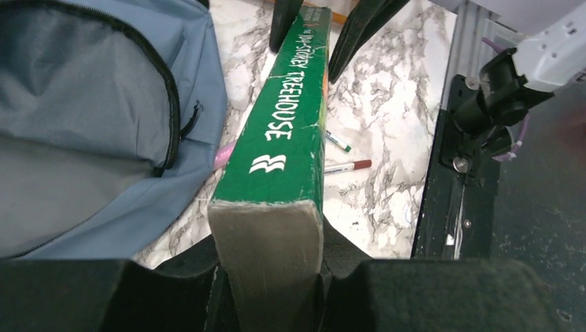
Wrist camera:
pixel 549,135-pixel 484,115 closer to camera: Pixel 484,115.
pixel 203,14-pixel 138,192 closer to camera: Pixel 138,192.
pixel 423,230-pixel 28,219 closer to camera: Pixel 28,219.
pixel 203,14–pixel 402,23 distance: 392 mm.
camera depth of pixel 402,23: 589 mm.
